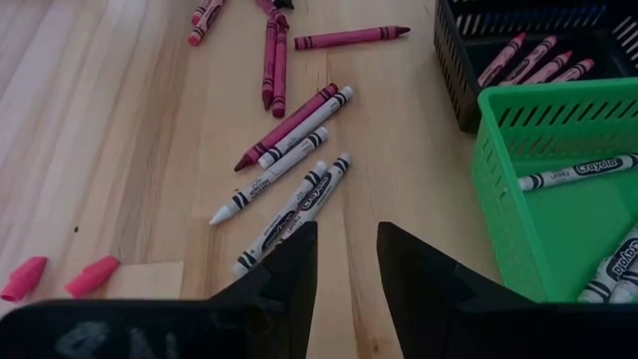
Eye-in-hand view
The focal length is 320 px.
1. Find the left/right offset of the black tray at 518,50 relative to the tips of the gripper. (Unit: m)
right: 0.137 m
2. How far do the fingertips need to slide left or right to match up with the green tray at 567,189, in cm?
right: 13.5 cm
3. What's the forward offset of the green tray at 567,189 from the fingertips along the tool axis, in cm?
8.0 cm
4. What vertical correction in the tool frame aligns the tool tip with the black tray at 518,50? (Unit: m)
up: 0.066 m
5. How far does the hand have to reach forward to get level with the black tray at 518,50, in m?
0.161 m
